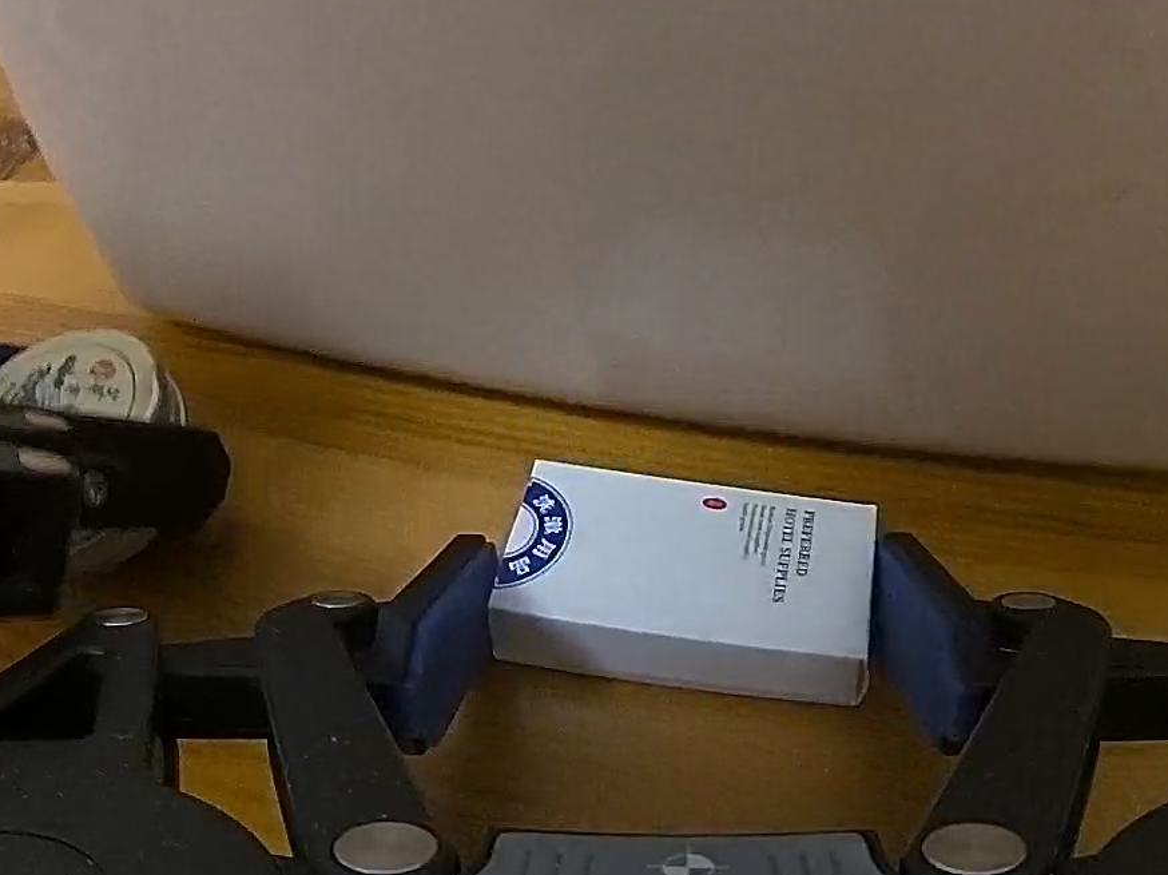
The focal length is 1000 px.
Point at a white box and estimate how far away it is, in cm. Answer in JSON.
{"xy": [646, 579], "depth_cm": 12.6}
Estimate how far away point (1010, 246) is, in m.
0.132
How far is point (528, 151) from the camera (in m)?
0.134
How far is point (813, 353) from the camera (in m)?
0.156
